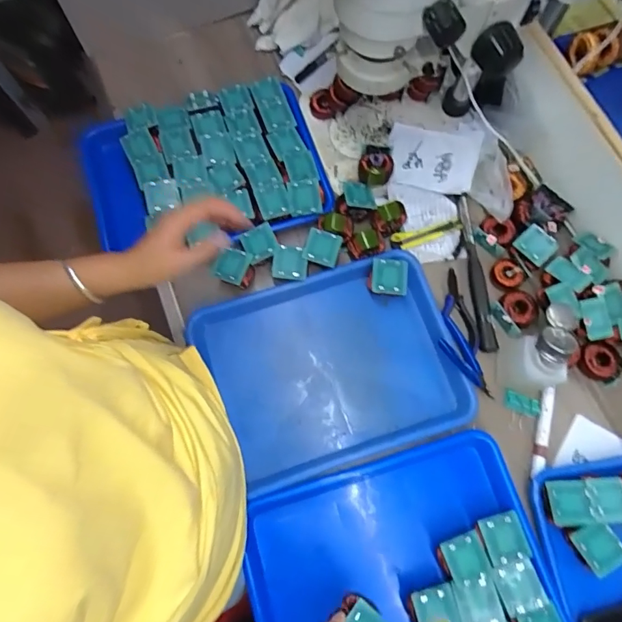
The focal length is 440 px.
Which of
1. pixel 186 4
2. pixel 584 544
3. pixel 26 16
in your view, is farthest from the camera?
pixel 26 16

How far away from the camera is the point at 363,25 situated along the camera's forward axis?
43.9 cm

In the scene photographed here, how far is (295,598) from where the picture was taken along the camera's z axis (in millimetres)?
491

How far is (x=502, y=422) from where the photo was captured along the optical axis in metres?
0.579

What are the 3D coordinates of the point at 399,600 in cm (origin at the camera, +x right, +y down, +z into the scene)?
(10.1, 33.2, 50.5)

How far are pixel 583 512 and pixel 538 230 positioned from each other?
359mm

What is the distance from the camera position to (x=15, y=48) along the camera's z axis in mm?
1387

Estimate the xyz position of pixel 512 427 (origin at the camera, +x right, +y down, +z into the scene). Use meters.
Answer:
(0.264, 0.153, 0.576)

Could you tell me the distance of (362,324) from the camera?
0.613 metres

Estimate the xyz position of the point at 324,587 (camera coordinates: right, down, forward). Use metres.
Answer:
(0.016, 0.315, 0.501)

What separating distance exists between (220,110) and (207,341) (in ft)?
1.139

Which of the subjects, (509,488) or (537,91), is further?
(537,91)

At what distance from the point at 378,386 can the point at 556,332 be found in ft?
0.737

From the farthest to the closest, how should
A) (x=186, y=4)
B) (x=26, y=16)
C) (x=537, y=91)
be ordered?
(x=26, y=16), (x=186, y=4), (x=537, y=91)

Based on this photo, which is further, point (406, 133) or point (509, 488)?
point (406, 133)

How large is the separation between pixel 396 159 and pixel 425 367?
1.013 feet

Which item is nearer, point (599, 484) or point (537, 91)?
point (599, 484)

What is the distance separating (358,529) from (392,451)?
0.101m

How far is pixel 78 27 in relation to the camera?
707mm

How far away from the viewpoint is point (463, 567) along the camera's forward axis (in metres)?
0.482

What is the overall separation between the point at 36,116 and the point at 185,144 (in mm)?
1299

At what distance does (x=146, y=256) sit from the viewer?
444 mm

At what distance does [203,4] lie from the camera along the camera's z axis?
0.737 metres
